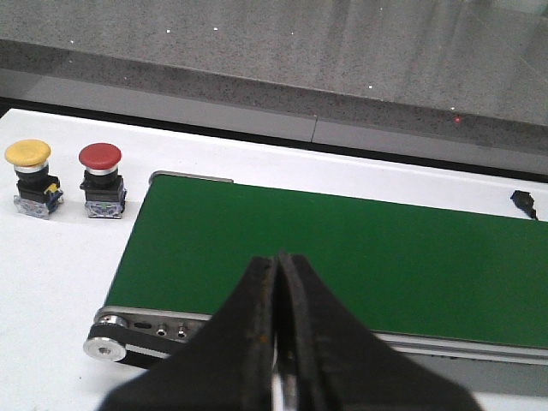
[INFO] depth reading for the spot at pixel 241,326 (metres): 0.078
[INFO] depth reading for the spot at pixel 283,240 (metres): 0.367
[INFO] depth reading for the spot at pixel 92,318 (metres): 0.358
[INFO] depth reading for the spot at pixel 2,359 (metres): 0.321
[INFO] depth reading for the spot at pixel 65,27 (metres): 0.572
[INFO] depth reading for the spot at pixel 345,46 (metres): 0.681
